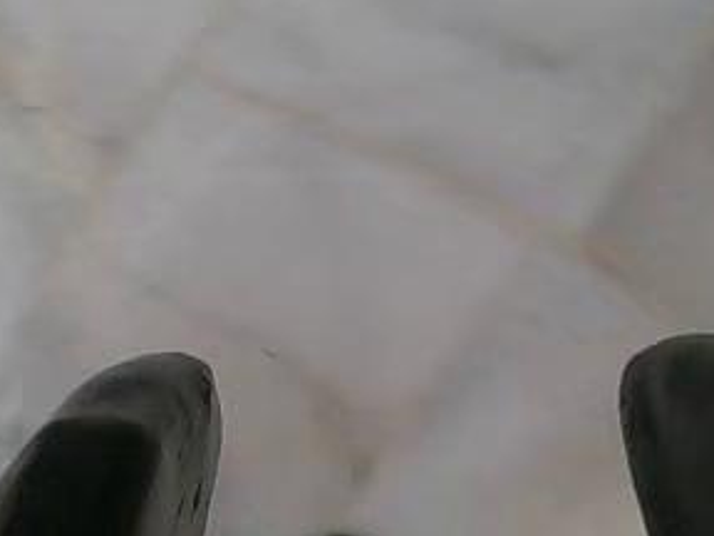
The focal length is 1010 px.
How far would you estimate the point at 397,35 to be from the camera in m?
0.685

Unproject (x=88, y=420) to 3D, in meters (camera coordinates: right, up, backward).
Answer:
(-0.021, -0.012, -0.077)

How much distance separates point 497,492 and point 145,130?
0.334 meters

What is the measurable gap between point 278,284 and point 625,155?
0.244m

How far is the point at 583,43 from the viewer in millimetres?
683

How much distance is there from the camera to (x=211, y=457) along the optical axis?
10.3 centimetres

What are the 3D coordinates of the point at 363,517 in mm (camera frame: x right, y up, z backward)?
(4, -160, -642)

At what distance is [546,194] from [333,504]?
0.805 ft

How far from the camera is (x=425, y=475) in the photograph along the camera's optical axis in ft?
2.110

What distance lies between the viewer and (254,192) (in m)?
0.672

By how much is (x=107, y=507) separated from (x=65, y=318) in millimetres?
623

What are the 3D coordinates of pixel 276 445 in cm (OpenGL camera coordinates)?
(-5.2, -11.5, -64.9)

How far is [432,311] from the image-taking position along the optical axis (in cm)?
65.8

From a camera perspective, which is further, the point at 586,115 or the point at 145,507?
the point at 586,115

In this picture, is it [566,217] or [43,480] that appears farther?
[566,217]

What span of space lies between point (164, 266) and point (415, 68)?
8.43 inches

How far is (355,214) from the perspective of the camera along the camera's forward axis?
66.8 cm

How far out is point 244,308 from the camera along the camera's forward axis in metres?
0.662

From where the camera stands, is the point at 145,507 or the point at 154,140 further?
the point at 154,140

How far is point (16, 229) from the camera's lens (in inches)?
26.53
